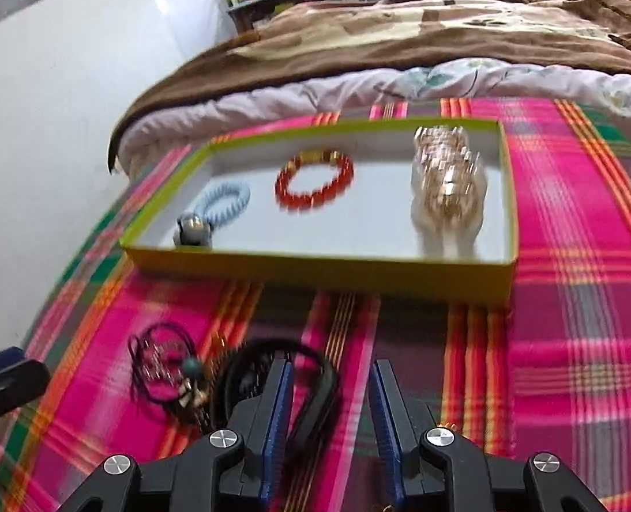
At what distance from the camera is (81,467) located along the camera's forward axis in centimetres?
15.7

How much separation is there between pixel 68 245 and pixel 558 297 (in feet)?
5.06

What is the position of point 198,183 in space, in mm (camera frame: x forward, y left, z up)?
(336, 117, 73)

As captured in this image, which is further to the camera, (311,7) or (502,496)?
(311,7)

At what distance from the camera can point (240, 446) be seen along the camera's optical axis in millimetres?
73

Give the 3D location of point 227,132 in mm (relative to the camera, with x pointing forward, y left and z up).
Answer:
(710, 187, 264)

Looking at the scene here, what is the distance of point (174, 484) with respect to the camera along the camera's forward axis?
5.9cm

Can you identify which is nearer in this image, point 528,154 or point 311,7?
point 528,154

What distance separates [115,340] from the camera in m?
0.23

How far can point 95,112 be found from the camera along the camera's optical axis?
1272mm

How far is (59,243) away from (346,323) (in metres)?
1.42

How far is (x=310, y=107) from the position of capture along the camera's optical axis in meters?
0.63

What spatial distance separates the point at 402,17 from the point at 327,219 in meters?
1.07

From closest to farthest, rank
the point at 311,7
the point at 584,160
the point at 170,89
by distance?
the point at 584,160
the point at 170,89
the point at 311,7

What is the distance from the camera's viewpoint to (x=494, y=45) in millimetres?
617

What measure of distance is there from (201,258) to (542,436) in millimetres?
213

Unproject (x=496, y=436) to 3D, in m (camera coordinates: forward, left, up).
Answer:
(0.120, -0.075, -0.074)

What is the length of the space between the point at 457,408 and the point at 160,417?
0.16 meters

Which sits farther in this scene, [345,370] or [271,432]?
[345,370]

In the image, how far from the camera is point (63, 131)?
1.13m

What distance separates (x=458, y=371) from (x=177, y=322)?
17.5cm

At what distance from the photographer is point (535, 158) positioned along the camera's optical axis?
23.6cm

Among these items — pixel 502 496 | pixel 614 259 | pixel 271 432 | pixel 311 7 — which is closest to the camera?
pixel 502 496
